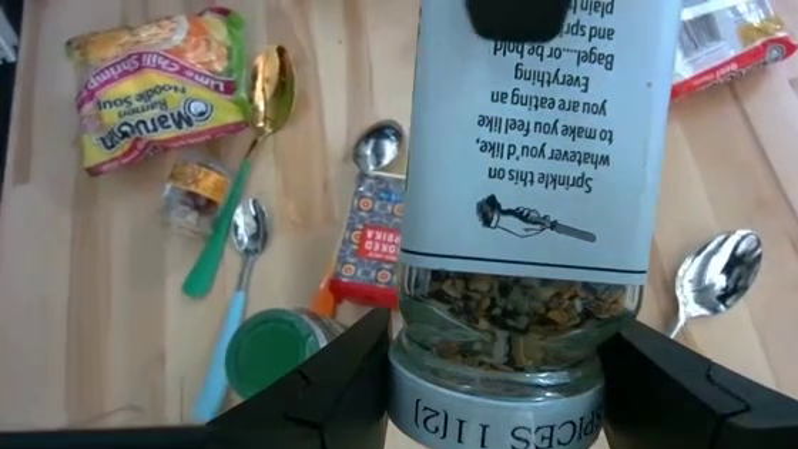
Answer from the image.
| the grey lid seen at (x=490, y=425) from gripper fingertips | 0.034 m |
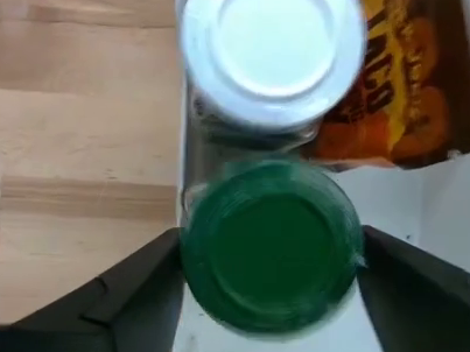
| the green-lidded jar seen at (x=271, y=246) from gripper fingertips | 0.020 m |
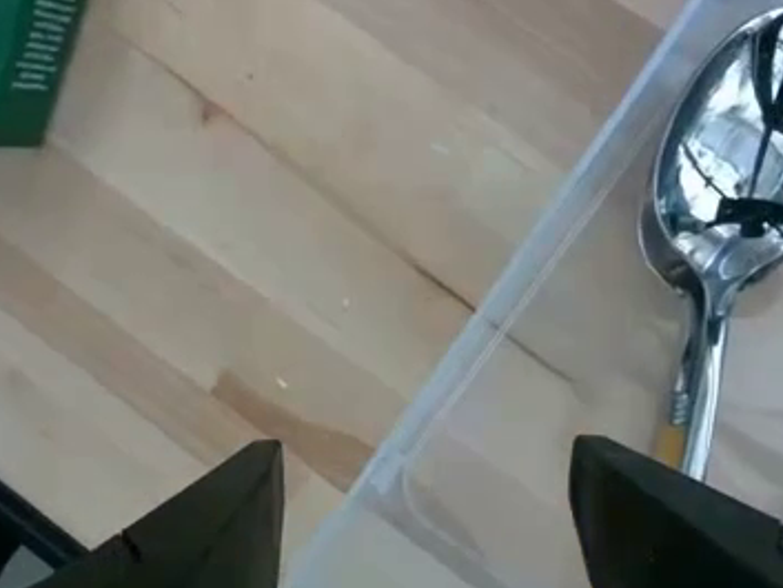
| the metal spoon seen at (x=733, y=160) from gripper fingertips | 0.128 m |
